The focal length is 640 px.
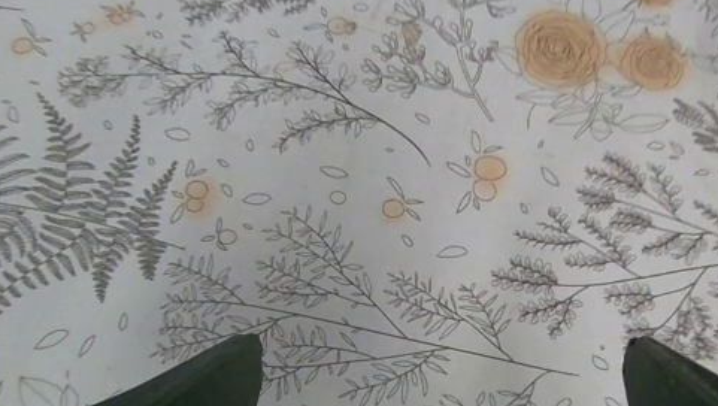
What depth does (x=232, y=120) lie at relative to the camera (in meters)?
0.279

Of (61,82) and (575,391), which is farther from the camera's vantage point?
(61,82)

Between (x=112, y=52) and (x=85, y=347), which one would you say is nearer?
(x=85, y=347)

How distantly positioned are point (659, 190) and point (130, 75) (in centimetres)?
22.5

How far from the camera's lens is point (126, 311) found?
9.85 inches

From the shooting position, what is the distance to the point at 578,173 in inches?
9.91

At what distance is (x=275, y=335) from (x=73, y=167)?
4.31 inches

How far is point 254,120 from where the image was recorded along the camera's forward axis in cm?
27.8

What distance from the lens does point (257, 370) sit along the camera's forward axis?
0.492ft

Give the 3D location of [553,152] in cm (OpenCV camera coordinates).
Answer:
(8.0, -2.0, 25.7)

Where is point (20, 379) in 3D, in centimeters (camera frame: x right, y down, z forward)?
(-12.1, 6.5, 24.4)

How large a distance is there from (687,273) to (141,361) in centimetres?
20.7

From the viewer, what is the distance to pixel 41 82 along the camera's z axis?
0.296 meters

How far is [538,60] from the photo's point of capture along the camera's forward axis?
0.275m

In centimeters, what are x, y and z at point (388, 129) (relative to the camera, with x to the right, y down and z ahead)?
(1.3, -3.0, 26.9)

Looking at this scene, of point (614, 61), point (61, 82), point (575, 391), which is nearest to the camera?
point (575, 391)

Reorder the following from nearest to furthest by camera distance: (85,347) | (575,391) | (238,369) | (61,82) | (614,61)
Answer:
(238,369) → (575,391) → (85,347) → (614,61) → (61,82)

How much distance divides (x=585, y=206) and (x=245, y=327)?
139mm

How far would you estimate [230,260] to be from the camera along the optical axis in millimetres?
254

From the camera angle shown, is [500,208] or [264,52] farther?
[264,52]

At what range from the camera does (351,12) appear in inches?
11.59

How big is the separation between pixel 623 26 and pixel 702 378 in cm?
21.2

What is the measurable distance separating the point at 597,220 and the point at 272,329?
0.433ft
